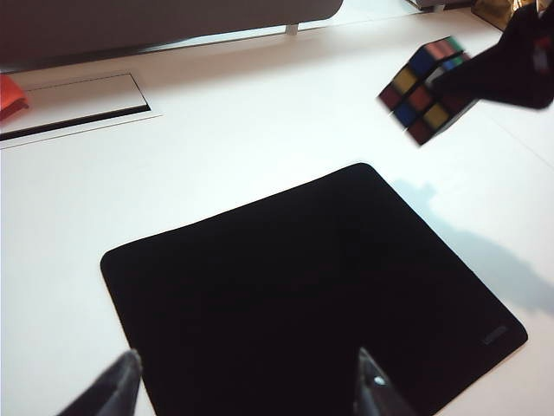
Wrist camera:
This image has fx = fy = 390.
Measured from the fingertips in the gripper frame, the cube @ <426, 92> lies 12 cm to the right, 1 cm up and 25 cm forward.
